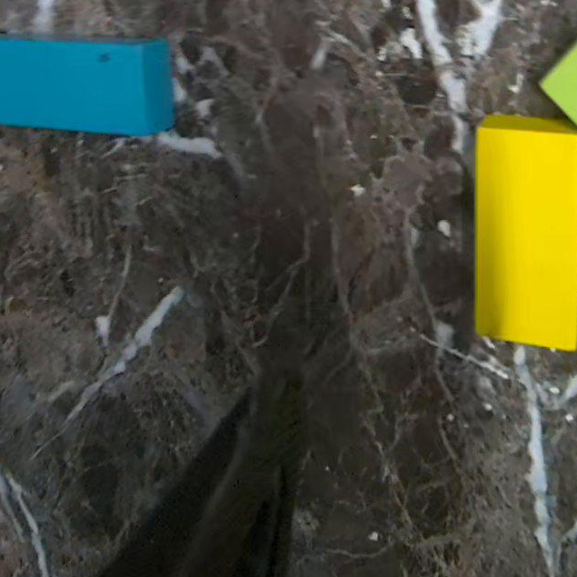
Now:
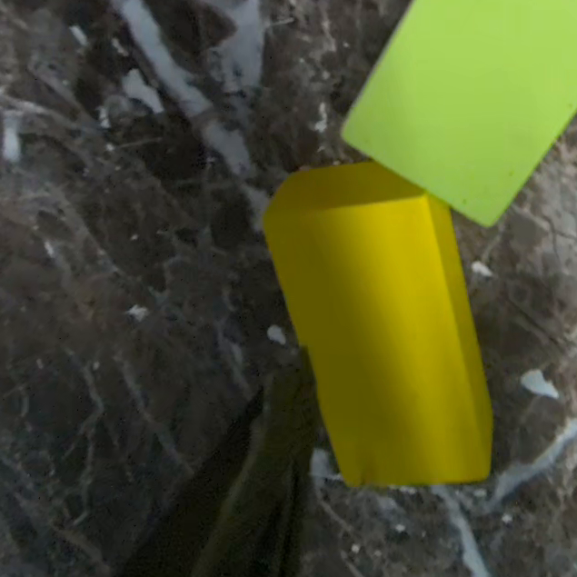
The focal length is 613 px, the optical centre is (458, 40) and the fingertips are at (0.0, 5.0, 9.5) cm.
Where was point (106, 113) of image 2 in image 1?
[384, 51]
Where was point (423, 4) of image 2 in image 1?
out of view
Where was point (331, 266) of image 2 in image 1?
[509, 172]
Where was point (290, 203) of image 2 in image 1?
[489, 126]
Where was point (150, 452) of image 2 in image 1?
[328, 298]
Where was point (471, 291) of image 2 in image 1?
out of view
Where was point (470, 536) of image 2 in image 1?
[538, 427]
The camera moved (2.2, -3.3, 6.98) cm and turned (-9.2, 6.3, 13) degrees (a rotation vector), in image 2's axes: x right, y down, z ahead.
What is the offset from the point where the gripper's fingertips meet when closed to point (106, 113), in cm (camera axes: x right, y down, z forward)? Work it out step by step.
In image 1: (384, 51)
Lens distortion: small
Corrected for the turn = (384, 51) rotated by (9.2, -6.3, -13) degrees = (307, -23)
Parallax in x = 307 − 106 = 201 px
Pixels from centre = 307 − 458 = -151 px
Depth = (focal length × move right − pixels from centre × move ahead) / parallax = (613 × 2.2 − (-151) × 6.98) / 201 = (1348.6 − (-1053.98)) / 201 = 2402.58 / 201 = 12.0 cm
Right of the camera = (x − centre x) × depth / focal length = (106 − 458) × 12.0 / 613 = -6.9 cm
Down from the camera = (y − centre y) × depth / focal length = (113 − 40) × 12.0 / 613 = 1.4 cm
Offset = (right, down, depth) − fingertips = (-6.9, 1.4, 12.0) − (0.0, 5.0, 9.5) = (-6.9, -3.6, 2.5) cm
Would closing now pinch that exact spot? no
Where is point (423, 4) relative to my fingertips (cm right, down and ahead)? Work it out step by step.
In image 1: out of view, so can't triangulate
Estimated depth ≈ 9.1 cm
Right of the camera = (x − centre x) × depth / focal length = (423 − 458) × 9.1 / 613 = -0.5 cm
Down from the camera = (y − centre y) × depth / focal length = (4 − 40) × 9.1 / 613 = -0.5 cm
Offset = (right, down, depth) − fingertips = (-0.5, -0.5, 9.1) − (0.0, 5.0, 9.5) = (-0.5, -5.5, -0.4) cm
Would closing now pinch that exact spot? no
